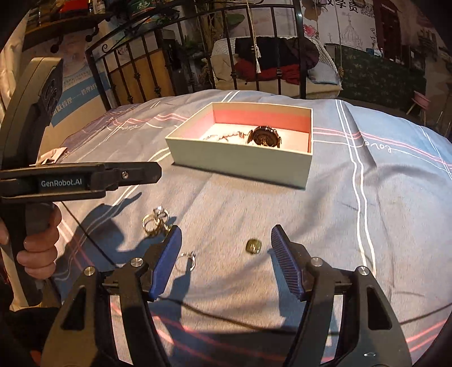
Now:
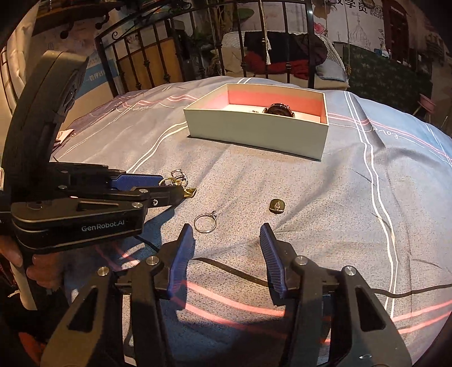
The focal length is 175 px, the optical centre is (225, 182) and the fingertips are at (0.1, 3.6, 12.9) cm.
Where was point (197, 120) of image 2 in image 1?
[179, 150]
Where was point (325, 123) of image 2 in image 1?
[309, 151]
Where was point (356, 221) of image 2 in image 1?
[335, 259]
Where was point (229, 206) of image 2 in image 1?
[208, 246]
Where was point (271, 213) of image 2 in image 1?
[247, 253]
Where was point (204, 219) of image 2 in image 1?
[184, 259]
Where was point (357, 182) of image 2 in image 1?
[341, 214]
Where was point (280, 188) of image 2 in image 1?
[259, 226]
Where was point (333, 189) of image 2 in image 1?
[314, 225]
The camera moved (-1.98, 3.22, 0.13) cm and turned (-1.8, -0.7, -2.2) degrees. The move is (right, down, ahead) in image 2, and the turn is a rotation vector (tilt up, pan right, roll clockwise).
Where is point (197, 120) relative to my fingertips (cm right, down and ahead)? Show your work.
In image 1: (179, 150)
Lens distortion: too large to triangulate
Estimated depth ≈ 23.7 cm
Right of the camera ≈ -4.0 cm
Down from the camera ≈ -8.9 cm
Offset = (right, down, depth) − fingertips = (-4.0, -8.9, 23.7) − (0.1, 3.6, 12.9) = (-4.1, -12.5, 10.8) cm
Would the fingertips close on that exact spot? no
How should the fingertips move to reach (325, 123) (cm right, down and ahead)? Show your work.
In image 1: (309, 151)
Lens distortion: too large to triangulate
Estimated depth ≈ 17.1 cm
Right of the camera ≈ 11.8 cm
Down from the camera ≈ -6.9 cm
Offset = (right, down, depth) − fingertips = (11.8, -6.9, 17.1) − (0.1, 3.6, 12.9) = (11.7, -10.5, 4.2) cm
Would the fingertips close on that exact spot? no
